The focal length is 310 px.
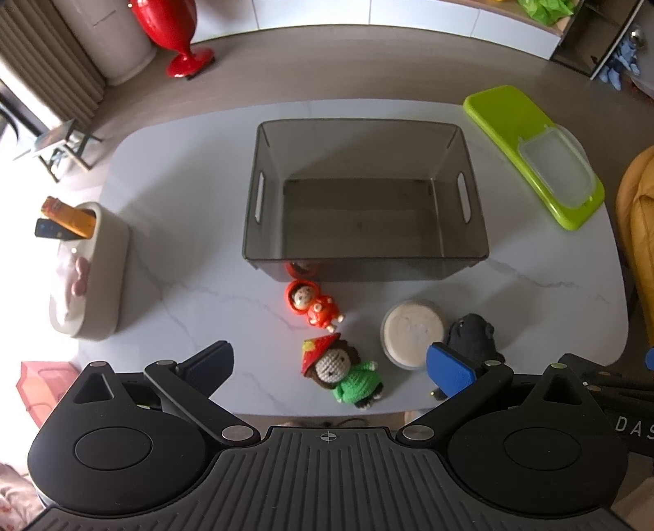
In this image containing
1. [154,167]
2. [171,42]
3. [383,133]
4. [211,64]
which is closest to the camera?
[383,133]

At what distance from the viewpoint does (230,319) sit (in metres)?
0.488

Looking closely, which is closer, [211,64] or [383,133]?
[383,133]

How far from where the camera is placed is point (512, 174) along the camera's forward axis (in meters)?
0.535

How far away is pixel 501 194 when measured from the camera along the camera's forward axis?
0.524 metres

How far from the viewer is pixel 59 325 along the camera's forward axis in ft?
1.285

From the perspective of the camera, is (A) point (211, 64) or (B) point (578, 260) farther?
(A) point (211, 64)

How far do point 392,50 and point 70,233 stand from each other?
1.424 meters

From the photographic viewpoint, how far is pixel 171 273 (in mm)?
510

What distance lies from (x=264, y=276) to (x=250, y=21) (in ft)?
4.724

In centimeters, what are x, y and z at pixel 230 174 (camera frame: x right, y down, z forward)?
(-18.4, -17.6, 55.6)

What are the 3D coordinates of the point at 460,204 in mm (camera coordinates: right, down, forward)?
(210, -97, 450)

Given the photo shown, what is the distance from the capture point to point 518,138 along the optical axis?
0.550 m

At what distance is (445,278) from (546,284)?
0.217 metres

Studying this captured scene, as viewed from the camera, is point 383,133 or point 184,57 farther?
point 184,57

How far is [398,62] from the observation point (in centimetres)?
113.7

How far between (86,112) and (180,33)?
28.64 inches

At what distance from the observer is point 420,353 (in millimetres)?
450

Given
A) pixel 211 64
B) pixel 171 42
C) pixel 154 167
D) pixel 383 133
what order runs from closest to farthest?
pixel 383 133
pixel 154 167
pixel 171 42
pixel 211 64

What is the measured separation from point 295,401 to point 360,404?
10.2 cm

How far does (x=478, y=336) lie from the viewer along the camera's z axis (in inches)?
16.72

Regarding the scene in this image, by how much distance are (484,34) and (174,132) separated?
5.329 feet

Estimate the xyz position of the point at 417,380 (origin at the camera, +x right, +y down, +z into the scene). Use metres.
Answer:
(0.148, 0.187, 0.466)
